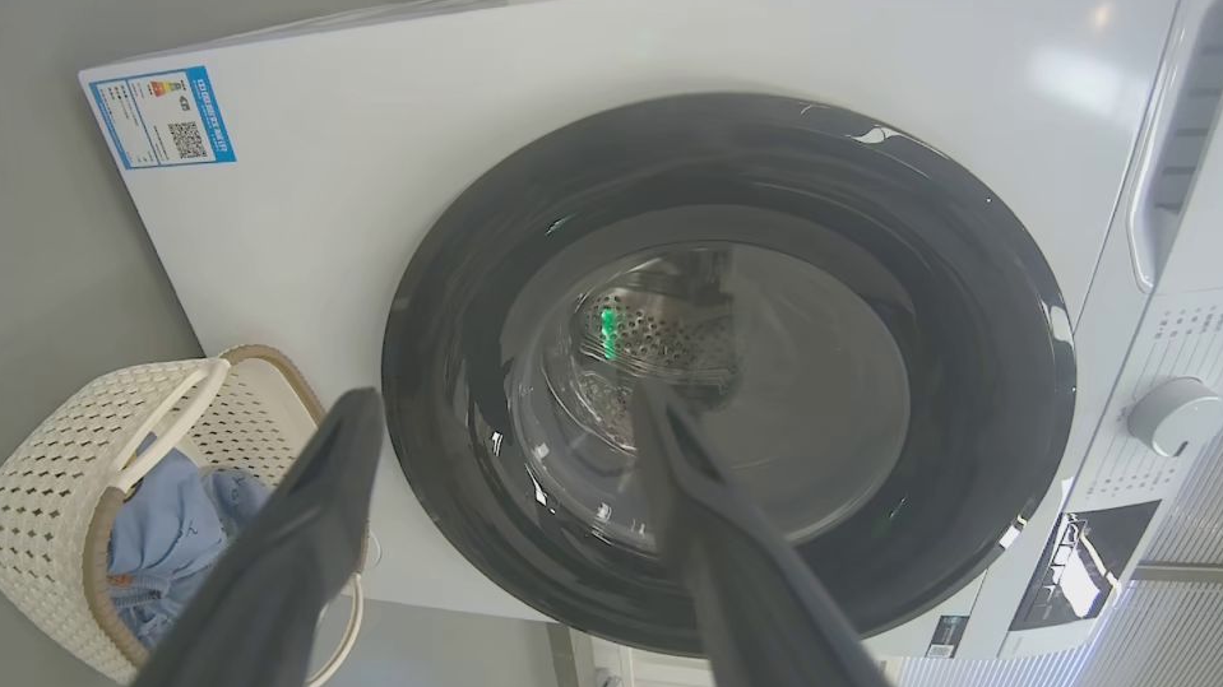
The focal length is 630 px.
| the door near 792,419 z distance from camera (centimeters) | 48.3 |
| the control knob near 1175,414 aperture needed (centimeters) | 5.2 |
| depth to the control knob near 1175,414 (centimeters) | 38.1 |
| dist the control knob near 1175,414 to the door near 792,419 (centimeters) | 22.9 |
